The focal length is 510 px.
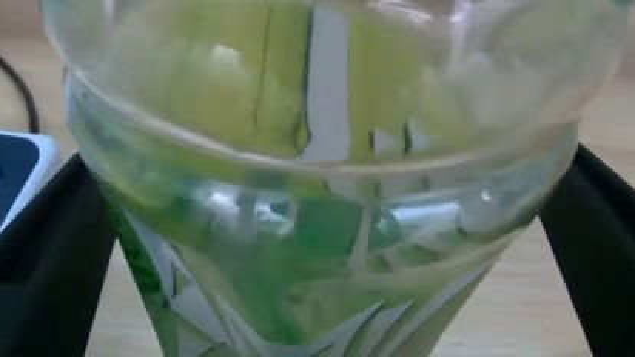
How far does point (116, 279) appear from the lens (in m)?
0.211

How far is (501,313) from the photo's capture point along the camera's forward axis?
0.218 metres

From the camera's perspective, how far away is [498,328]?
213 millimetres

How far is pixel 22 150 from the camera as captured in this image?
169 mm

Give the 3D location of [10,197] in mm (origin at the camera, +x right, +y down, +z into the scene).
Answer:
(-98, 6, 154)

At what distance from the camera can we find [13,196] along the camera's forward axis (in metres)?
0.155

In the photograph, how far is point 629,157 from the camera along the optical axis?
29.2 cm

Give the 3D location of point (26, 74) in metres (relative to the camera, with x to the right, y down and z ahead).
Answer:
(-0.190, -0.068, 0.313)

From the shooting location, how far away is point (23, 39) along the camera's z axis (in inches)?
13.36

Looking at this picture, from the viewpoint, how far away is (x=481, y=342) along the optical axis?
0.208 metres

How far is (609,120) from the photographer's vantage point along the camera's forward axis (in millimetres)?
313

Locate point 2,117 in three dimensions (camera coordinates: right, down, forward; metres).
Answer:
(-0.186, -0.036, 0.283)
